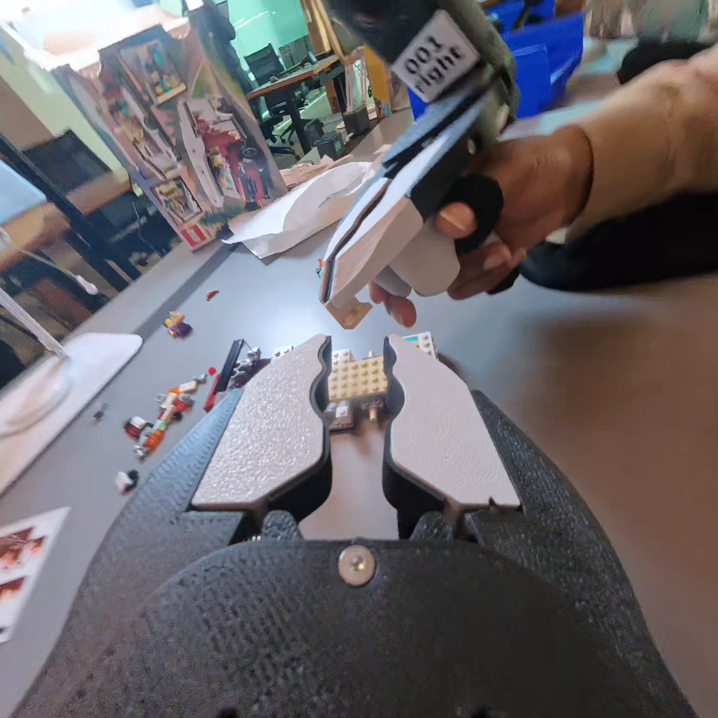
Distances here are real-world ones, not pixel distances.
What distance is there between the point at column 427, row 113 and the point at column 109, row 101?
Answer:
My estimate is 49.5 cm.
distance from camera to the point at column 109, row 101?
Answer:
About 41.5 cm.
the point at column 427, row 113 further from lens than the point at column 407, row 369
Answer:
Yes
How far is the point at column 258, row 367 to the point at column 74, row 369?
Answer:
Roughly 32.3 cm.
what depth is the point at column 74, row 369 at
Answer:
It's 39.1 cm away.
